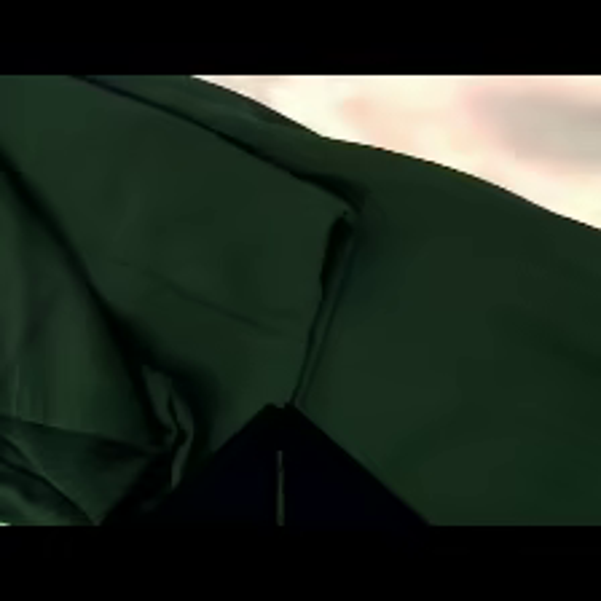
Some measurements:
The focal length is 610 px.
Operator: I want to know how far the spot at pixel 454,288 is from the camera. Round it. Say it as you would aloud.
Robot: Twelve inches.
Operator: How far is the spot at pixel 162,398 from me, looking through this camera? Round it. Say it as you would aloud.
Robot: Fourteen inches.
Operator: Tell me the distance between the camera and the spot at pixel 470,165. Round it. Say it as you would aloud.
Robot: Twelve inches.
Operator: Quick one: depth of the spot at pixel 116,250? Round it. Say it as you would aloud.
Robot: Fourteen inches.
